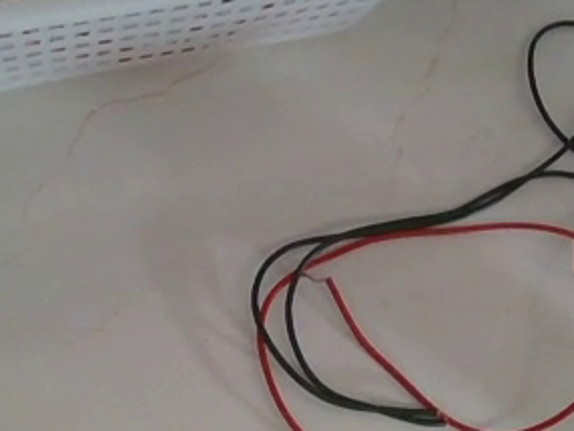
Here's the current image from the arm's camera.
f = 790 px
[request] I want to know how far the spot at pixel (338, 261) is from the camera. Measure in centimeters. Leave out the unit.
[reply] 38.5
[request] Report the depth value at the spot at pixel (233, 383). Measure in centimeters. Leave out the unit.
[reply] 35.2
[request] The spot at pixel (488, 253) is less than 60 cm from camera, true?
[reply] Yes.
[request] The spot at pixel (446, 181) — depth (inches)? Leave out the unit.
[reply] 16.3
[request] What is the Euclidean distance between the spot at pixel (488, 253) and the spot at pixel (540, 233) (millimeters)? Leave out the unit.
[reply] 32
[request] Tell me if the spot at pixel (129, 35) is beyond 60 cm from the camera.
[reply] No.
